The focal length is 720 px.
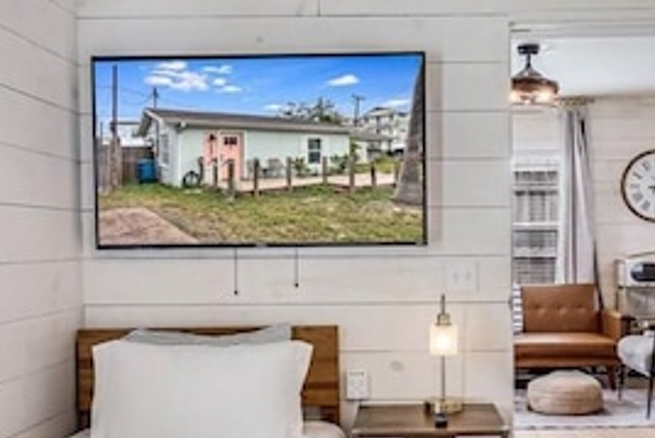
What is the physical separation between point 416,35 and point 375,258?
2.90ft

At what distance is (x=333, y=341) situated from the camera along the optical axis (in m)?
2.74

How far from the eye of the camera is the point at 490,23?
2.78 m

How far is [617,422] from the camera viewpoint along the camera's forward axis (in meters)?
4.47

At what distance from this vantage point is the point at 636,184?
626cm

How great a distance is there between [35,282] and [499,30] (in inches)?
76.4

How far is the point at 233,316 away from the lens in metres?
2.87

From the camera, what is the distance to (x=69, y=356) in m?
2.84

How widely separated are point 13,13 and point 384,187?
1.38 metres

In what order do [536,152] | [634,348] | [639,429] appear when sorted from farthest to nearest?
[536,152]
[634,348]
[639,429]

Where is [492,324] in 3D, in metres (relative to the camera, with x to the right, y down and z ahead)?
(0.66, 0.42, 2.76)

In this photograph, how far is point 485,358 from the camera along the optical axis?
2747mm

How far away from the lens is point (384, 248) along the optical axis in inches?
110

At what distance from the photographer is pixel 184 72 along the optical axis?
2.87 m

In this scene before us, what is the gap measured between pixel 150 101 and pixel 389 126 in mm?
922

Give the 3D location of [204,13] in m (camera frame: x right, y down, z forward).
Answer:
(-0.47, -0.80, 2.93)

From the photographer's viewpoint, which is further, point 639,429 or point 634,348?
point 634,348

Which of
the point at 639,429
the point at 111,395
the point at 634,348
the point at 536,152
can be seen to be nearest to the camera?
the point at 111,395

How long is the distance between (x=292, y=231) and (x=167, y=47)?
34.2 inches

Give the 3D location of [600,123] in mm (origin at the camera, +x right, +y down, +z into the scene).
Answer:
(2509, -870, 6357)

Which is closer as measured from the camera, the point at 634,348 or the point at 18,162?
the point at 18,162

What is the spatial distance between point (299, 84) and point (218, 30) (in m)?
0.40
